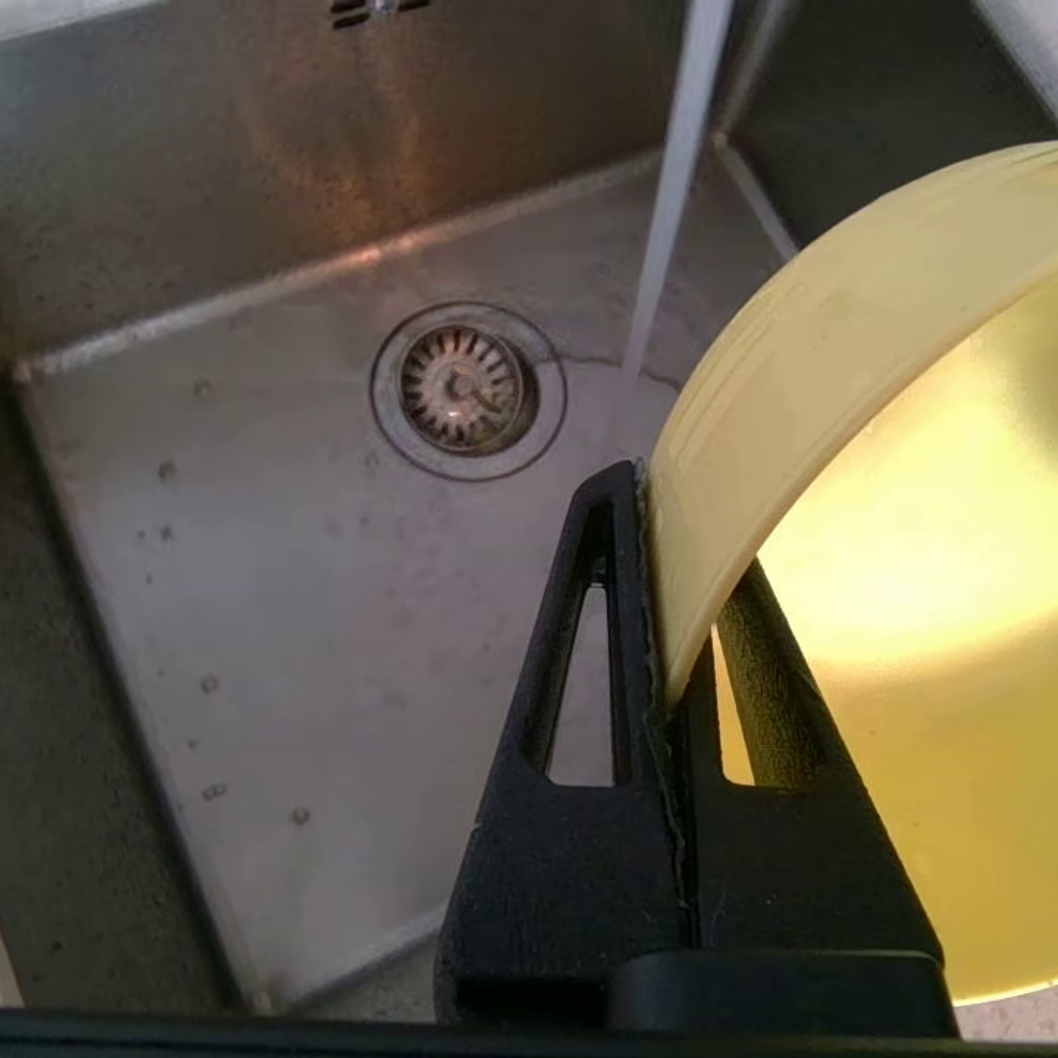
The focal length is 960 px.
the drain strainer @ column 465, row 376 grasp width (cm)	11.2
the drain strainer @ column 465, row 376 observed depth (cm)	56.2
